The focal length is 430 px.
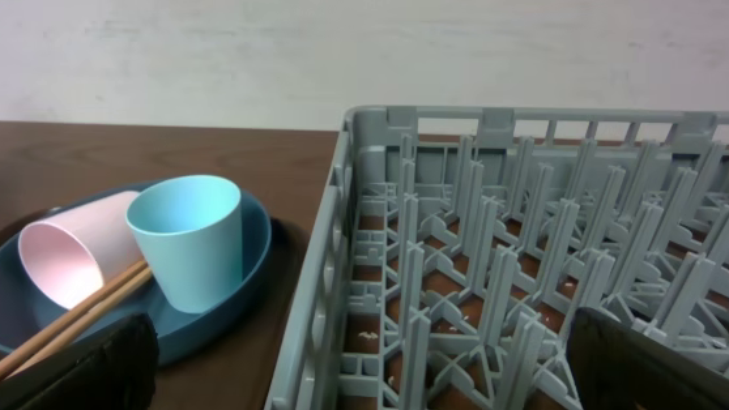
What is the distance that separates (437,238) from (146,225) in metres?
0.227

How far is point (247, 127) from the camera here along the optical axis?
626 millimetres

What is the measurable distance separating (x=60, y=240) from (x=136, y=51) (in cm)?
40.1

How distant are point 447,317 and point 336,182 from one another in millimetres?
136

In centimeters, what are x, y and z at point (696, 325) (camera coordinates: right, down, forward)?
(21.4, 7.8, 27.8)

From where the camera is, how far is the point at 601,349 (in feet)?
0.272

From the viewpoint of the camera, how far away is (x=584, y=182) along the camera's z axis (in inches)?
14.15

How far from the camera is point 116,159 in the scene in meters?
0.537

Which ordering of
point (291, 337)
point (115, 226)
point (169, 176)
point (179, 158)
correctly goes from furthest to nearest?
point (179, 158), point (169, 176), point (115, 226), point (291, 337)

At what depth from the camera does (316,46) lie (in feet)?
1.821

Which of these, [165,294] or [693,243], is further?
[693,243]

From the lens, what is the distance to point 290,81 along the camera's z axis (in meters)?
0.583

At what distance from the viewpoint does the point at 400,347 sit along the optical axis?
0.933ft

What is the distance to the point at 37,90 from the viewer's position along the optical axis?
0.621m

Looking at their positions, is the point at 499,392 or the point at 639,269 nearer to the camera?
the point at 499,392

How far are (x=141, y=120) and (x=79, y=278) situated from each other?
39.9cm

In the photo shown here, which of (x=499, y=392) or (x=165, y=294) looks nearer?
(x=499, y=392)

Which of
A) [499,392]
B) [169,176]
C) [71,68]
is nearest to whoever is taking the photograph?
[499,392]

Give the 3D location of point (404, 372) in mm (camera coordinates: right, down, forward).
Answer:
(20, 84, 216)

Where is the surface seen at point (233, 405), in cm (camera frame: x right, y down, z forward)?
(-8.0, 12.2, 25.8)

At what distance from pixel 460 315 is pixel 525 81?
0.384m

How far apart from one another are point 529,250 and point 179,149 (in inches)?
17.86

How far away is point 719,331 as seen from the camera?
28.0cm
